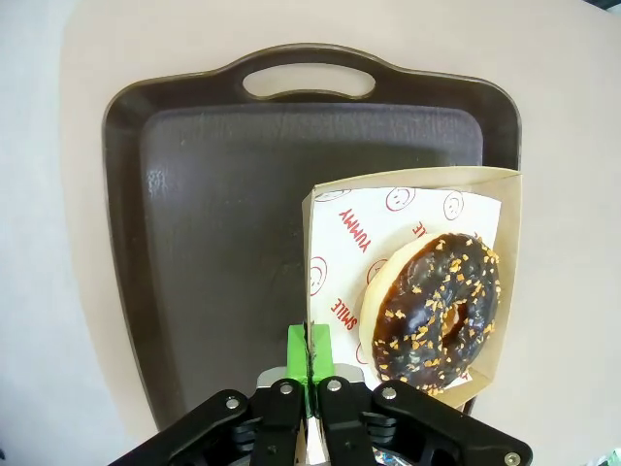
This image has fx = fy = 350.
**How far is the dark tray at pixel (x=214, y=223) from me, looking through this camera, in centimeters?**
24.8

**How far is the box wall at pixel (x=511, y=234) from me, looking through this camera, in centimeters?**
19.6

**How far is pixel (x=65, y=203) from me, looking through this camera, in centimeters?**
24.8

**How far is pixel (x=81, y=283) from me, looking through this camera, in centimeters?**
26.7

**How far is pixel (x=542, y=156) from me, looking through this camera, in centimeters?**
22.7

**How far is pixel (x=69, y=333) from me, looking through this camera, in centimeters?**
28.2

